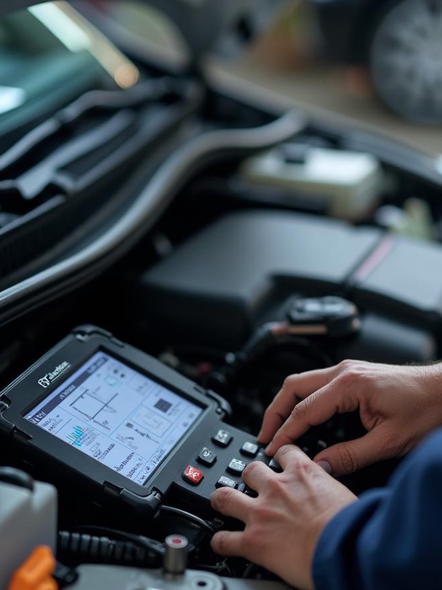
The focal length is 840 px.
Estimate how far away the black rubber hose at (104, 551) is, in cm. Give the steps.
Endpoints: (57, 547), (163, 555)
True size ≈ 10.5 cm
Size in the image = √((163 − 57)² + (555 − 547)²) = 106 px
Depth = focal length × true size ÷ size in the image = 840 × 10.5 ÷ 106 = 83.2 cm
